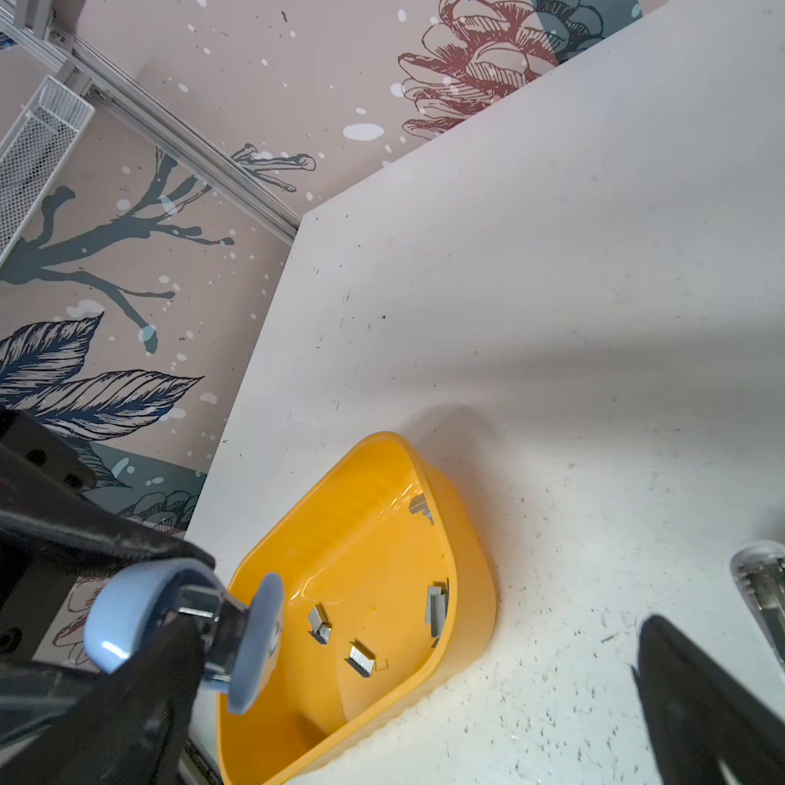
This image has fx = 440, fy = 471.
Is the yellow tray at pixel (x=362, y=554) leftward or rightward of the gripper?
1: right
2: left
2

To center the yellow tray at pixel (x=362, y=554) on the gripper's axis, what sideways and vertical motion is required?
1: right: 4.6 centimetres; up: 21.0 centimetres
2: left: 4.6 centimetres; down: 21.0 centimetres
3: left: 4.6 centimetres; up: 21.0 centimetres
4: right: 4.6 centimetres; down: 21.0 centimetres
2

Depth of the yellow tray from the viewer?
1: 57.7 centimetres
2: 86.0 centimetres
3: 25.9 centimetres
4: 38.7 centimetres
4

